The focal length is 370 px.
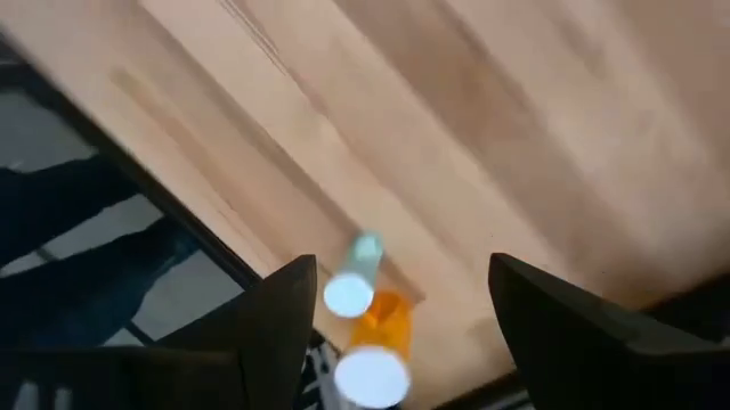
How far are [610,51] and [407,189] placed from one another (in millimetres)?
132

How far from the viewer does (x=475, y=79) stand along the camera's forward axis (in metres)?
0.206

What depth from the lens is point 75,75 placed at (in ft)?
0.853

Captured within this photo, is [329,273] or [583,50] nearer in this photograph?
[583,50]

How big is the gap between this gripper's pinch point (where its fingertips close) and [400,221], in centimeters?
14.2

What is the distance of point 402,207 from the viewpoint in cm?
24.7

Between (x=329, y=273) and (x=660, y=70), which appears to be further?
(x=329, y=273)

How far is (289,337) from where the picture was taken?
0.081 meters

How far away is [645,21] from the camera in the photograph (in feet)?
0.587

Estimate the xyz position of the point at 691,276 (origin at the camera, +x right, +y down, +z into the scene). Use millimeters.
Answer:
(193, 44, 222)

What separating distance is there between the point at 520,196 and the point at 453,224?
45 mm

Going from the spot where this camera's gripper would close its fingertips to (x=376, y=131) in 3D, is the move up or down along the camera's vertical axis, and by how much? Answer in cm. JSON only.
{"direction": "up", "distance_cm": 6.4}

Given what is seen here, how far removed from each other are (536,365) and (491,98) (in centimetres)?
16.2

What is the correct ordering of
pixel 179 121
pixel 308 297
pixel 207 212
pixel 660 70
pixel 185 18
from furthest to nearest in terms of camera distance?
pixel 207 212, pixel 179 121, pixel 185 18, pixel 660 70, pixel 308 297

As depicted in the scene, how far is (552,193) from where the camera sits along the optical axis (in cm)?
22.1

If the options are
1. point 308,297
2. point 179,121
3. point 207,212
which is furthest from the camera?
point 207,212

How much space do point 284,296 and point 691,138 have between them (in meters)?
0.227

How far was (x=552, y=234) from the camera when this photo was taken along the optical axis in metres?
0.231

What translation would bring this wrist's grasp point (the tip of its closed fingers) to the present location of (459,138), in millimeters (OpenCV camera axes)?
(41, -58, 112)

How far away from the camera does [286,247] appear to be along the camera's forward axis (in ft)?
0.918

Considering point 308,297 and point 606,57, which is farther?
point 606,57

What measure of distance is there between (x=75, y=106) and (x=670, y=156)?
0.390 m

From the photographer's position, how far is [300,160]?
0.249m

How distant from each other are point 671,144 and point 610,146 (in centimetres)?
2.9

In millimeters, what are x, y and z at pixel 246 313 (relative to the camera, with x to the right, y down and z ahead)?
(-23, 20, 68)

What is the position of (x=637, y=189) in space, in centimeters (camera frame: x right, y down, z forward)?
(15.1, -0.9, 21.0)

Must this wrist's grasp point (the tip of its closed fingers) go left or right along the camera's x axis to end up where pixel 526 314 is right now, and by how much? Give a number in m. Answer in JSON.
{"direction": "right", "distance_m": 0.024}
